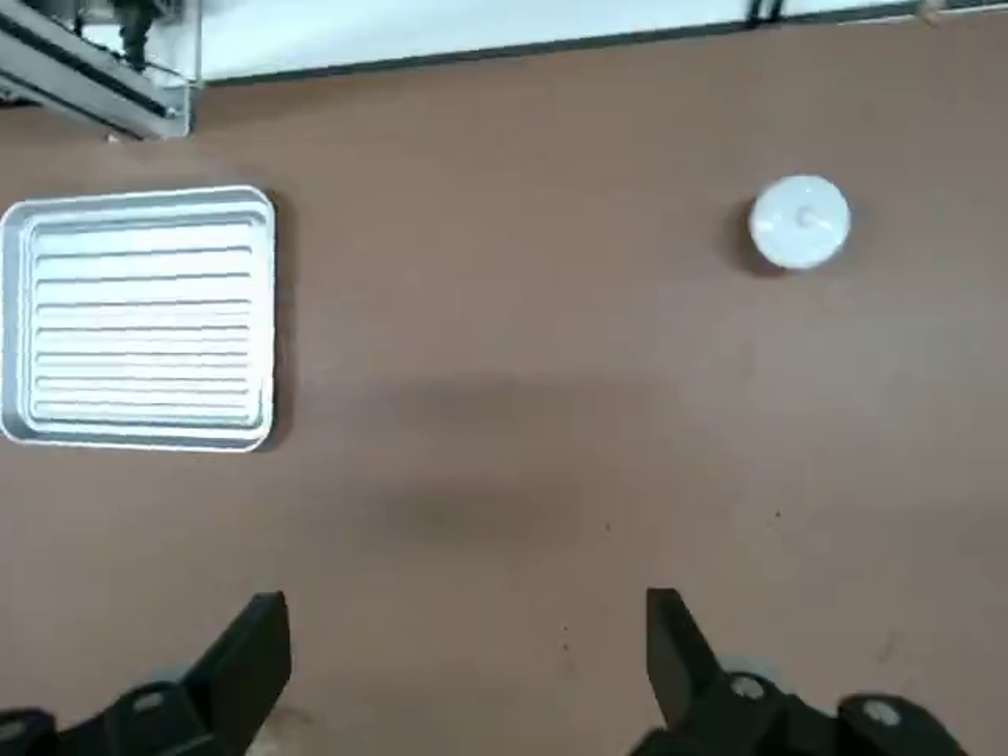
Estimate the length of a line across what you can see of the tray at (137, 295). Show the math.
Physical size ≈ 19.8 cm
Edge pixels: (137, 194), (137, 446)
Apparent size = 446 - 194 = 252 px
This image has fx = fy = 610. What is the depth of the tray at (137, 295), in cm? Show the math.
Distance = focal length * physical size / apparent size = 610 * 19.8 / 252 = 47.9 cm
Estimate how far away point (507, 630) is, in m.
0.42
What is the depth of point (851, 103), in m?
0.36
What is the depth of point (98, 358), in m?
0.49
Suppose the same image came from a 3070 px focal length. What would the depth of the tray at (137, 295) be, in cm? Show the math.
Distance = focal length * physical size / apparent size = 3070 * 19.8 / 252 = 241.2 cm
